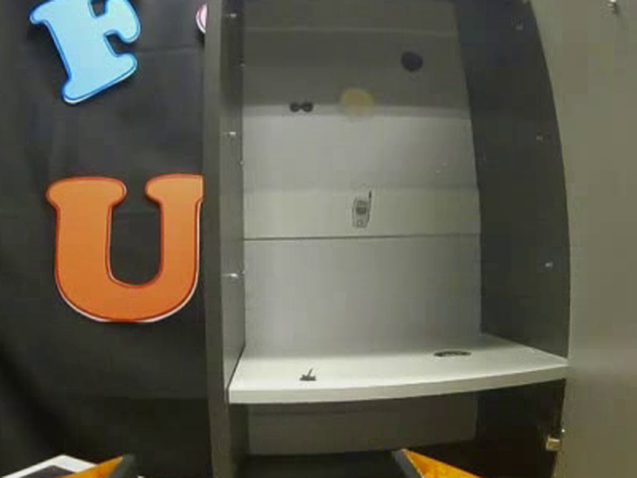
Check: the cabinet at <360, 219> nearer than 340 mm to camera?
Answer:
No
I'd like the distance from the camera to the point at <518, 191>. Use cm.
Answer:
Roughly 60.5 cm
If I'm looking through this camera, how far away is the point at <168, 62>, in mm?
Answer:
Roughly 926 mm
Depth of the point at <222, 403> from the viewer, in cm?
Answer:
Roughly 42.5 cm
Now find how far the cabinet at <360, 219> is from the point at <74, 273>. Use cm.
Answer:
Roughly 51.5 cm
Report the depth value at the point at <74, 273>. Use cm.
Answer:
Roughly 83.2 cm
